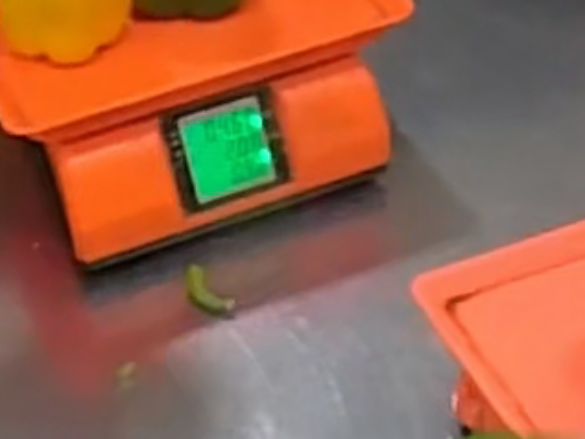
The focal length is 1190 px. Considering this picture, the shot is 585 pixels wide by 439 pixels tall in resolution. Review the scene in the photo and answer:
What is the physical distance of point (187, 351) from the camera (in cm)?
74.9

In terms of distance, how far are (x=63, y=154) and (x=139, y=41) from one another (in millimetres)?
93

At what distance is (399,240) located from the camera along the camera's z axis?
836mm

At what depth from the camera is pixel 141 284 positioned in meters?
0.802

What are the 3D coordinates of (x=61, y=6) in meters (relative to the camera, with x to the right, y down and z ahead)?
(-0.145, -0.135, 0.741)

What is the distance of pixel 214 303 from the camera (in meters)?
0.778

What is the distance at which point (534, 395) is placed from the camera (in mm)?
584

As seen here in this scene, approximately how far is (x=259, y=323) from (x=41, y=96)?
0.204 metres

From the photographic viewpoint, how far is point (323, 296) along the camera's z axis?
31.02 inches

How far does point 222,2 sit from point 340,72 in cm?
9.3

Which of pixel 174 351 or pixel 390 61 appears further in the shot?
pixel 390 61

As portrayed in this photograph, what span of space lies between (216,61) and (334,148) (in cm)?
10.1

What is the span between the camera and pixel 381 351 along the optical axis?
75.4 centimetres

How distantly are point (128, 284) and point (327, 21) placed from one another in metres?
0.224

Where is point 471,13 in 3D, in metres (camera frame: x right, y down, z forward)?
(0.154, -0.179, 1.056)

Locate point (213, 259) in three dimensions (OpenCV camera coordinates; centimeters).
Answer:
(-5.4, 2.7, 81.5)

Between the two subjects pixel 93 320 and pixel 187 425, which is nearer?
pixel 187 425

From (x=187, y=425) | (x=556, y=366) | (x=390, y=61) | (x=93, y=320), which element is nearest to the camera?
(x=556, y=366)

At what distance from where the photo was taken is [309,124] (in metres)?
0.814

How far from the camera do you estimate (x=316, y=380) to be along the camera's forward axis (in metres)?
0.739

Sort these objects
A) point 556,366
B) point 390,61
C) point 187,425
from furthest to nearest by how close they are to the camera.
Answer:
point 390,61, point 187,425, point 556,366

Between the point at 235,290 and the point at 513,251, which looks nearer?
the point at 513,251
